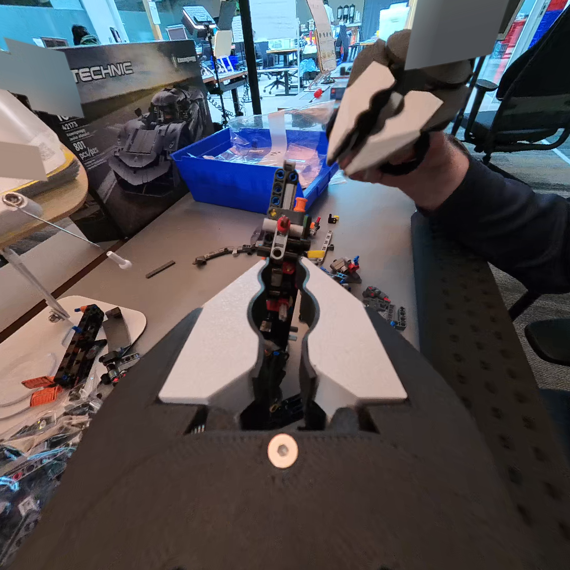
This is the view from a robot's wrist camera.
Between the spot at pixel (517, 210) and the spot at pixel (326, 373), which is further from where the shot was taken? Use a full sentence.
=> Of the spot at pixel (326, 373) and the spot at pixel (517, 210), the more distant from the viewpoint is the spot at pixel (517, 210).
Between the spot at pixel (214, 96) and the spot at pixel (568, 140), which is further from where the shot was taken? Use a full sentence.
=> Of the spot at pixel (568, 140) and the spot at pixel (214, 96), the more distant from the viewpoint is the spot at pixel (214, 96).
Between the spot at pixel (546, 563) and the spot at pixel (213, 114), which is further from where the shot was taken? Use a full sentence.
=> Of the spot at pixel (213, 114) and the spot at pixel (546, 563), the more distant from the viewpoint is the spot at pixel (213, 114).
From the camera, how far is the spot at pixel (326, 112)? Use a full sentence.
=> The camera's distance to the spot at pixel (326, 112) comes out to 49.7 cm.
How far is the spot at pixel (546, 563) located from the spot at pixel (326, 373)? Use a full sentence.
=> The Euclidean distance from the spot at pixel (546, 563) to the spot at pixel (326, 373) measures 21.7 cm.
